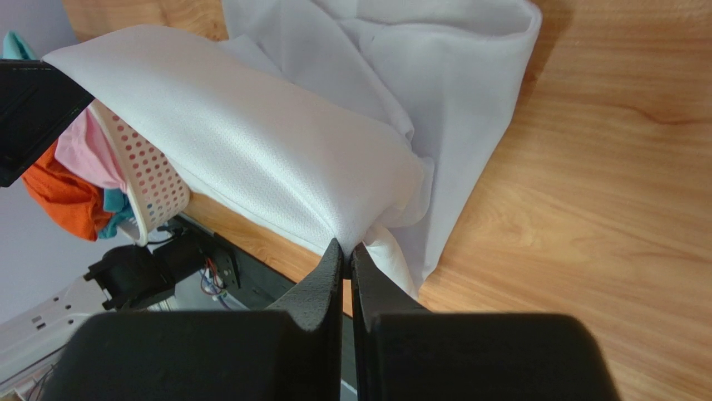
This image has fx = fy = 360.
Prompt: Order the orange t-shirt at pixel (58, 196) and point (382, 101) by distance to the camera: which is closest?
Response: Point (382, 101).

Prompt: Say the depth of point (586, 294). In metres, please.
Response: Around 0.207 metres.

Prompt: From this vantage point, how far off is point (483, 210), in metres?
Response: Around 0.228 metres.

Prompt: Figure out whether point (24, 263) or point (118, 126) is nearer the camera.
Response: Point (118, 126).

Prompt: Which object has the greater depth, point (86, 275) or point (298, 157)?
Response: Point (86, 275).

Prompt: how far between point (382, 101) and the orange t-shirt at pixel (58, 196)
In metres, please.
Response: Around 0.466 metres.

